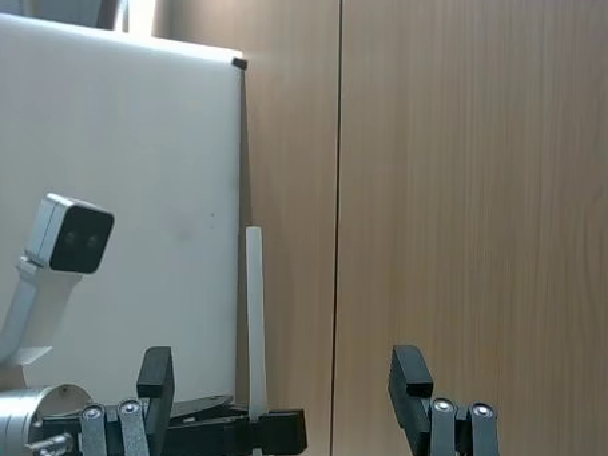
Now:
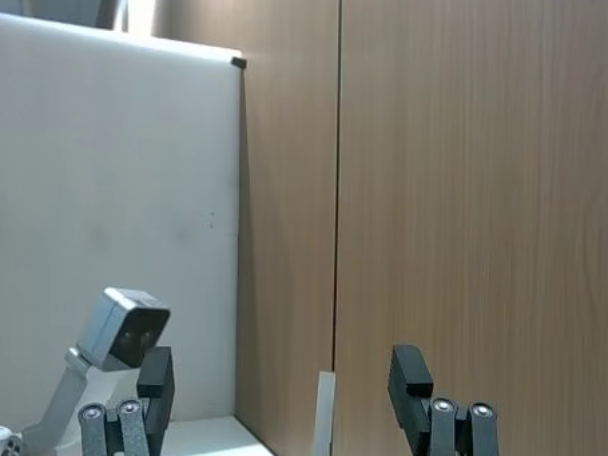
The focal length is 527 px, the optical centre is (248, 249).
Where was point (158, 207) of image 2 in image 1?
[158, 208]
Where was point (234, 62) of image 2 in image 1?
[235, 62]
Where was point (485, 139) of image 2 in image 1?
[486, 140]
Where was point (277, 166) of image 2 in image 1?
[277, 166]
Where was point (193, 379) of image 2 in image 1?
[192, 379]
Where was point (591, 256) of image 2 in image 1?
[591, 256]
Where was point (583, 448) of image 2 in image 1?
[583, 448]
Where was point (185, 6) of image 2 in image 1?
[185, 6]
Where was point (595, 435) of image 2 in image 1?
[595, 435]
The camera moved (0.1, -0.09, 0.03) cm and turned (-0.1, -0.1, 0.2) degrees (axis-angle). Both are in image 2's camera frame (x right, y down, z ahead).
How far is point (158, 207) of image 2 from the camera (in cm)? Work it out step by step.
Same point in image 1: (158, 208)
Lens distortion: small
With the camera's turn undone = (158, 208) rotated by (0.1, 0.1, -0.2) degrees = (159, 207)
Disparity in x = 159 - 158 = 1 px, too small to triangulate
Estimated depth ≈ 91.3 cm
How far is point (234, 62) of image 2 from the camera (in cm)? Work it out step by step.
Same point in image 1: (235, 62)
Lens distortion: small
With the camera's turn undone = (235, 62) rotated by (0.1, 0.1, -0.2) degrees = (235, 61)
Disparity in x = 235 - 234 = 1 px, too small to triangulate
Estimated depth ≈ 94.0 cm
